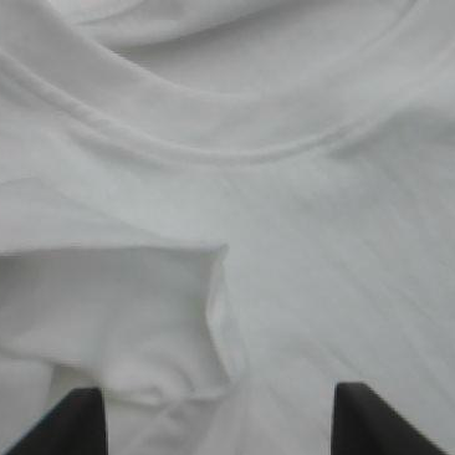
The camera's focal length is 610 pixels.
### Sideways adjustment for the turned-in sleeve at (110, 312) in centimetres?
3.6 left

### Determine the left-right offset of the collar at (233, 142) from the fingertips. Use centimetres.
0.6 right

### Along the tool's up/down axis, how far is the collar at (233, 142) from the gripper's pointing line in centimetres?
3.6 up

